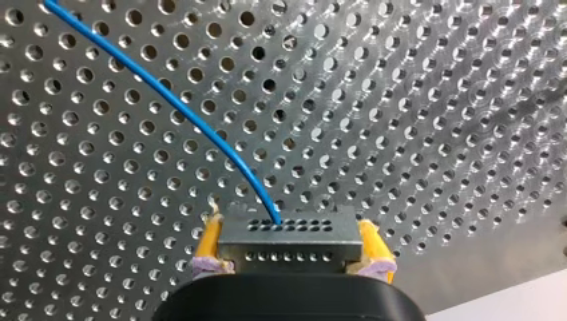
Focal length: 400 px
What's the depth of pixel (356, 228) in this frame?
12.0 cm
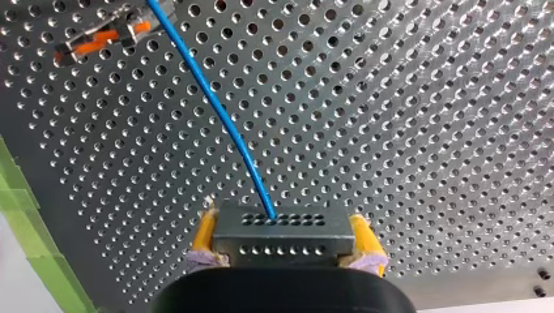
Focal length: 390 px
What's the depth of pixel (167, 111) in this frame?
34.2 cm
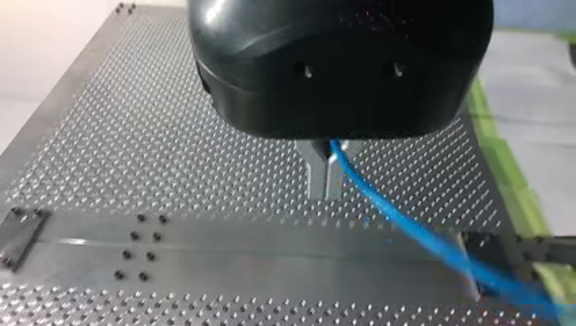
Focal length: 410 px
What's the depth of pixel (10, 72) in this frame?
177.8 cm
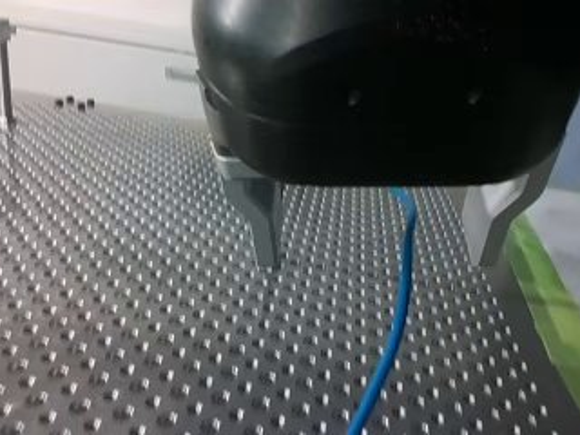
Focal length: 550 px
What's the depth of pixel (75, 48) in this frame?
123.6 cm
